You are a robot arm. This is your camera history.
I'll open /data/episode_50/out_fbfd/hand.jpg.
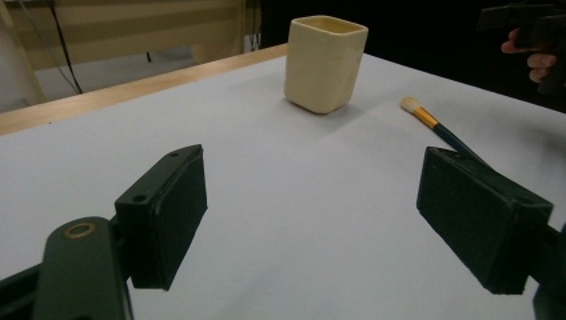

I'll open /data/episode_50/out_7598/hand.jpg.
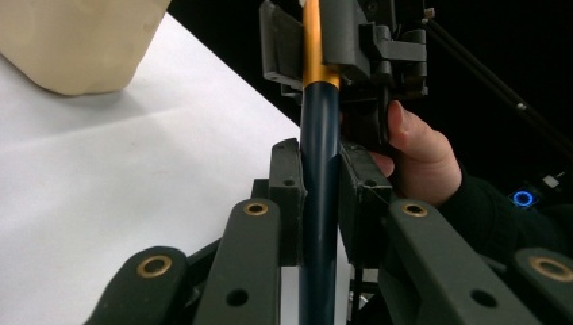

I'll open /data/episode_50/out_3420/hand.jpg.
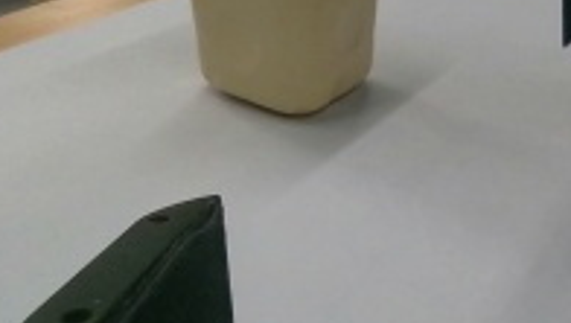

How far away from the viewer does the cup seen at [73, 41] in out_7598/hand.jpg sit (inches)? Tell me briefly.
I'd estimate 7.8 inches.
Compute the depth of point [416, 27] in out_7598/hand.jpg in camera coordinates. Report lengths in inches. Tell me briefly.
Around 7.0 inches.
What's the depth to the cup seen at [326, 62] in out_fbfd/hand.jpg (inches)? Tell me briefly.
The camera is 14.1 inches from the cup seen at [326, 62] in out_fbfd/hand.jpg.
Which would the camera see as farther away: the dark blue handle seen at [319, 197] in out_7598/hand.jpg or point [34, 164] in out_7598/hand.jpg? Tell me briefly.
Point [34, 164] in out_7598/hand.jpg is the more distant one.
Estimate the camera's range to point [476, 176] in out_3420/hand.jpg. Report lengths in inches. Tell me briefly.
About 12.3 inches.
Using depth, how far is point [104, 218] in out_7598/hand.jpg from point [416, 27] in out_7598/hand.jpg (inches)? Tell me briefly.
approx 8.8 inches
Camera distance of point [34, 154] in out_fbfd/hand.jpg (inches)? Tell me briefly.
About 11.2 inches from the camera.
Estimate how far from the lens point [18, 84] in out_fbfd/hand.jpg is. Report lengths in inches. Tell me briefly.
It's about 54.8 inches away.
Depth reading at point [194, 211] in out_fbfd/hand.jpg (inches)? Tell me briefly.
About 3.7 inches from the camera.
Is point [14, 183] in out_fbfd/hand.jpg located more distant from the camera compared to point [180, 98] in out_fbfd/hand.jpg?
No.
